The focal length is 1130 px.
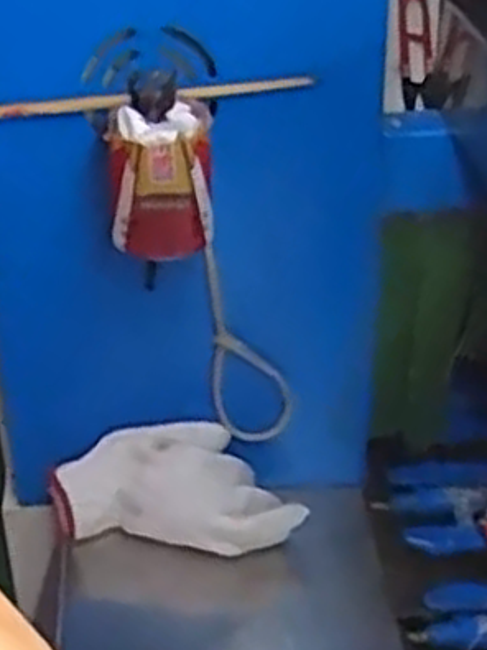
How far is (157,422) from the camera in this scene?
0.86 metres

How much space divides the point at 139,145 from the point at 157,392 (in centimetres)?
23.7

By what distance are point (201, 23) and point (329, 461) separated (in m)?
0.36

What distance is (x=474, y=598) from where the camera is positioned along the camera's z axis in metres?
0.85

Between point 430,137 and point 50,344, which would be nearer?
point 430,137

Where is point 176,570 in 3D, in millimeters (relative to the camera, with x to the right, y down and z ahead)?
(-50, 182, 852)

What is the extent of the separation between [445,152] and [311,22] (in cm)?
12.5

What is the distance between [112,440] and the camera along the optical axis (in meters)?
0.85

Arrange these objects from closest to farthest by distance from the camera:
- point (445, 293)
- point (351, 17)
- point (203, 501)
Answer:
point (351, 17) → point (203, 501) → point (445, 293)

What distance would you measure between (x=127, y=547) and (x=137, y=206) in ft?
0.95

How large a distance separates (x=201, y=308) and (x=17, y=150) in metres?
0.18

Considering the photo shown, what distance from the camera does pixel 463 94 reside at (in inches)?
30.91

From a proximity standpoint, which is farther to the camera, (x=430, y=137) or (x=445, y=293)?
(x=445, y=293)

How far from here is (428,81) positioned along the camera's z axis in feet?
2.59

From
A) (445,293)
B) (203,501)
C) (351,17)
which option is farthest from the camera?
(445,293)

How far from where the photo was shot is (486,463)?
98.9 cm

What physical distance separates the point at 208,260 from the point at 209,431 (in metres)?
0.16

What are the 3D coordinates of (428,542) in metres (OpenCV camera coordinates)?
(0.147, 0.173, 0.930)

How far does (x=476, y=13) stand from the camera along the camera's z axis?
0.72m

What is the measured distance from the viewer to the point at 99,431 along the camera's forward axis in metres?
0.87

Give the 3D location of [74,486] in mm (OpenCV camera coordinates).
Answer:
(-127, 121, 851)

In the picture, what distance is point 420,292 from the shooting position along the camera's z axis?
3.029 feet
